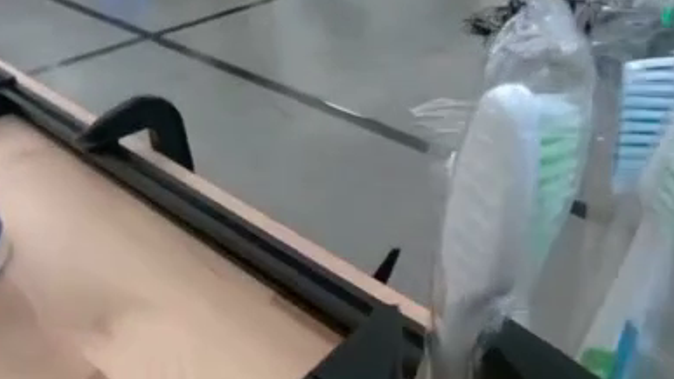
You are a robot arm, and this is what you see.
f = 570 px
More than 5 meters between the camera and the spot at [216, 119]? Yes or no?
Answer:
No
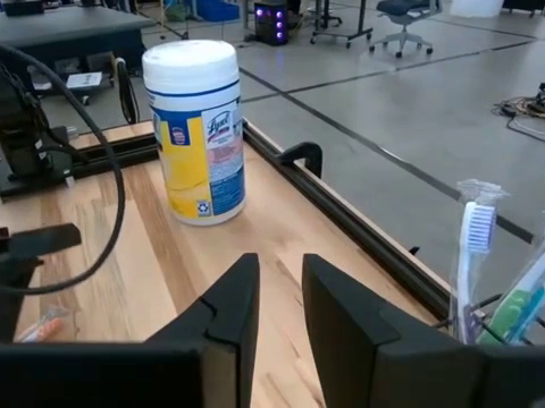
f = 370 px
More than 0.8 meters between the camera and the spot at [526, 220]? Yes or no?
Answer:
Yes
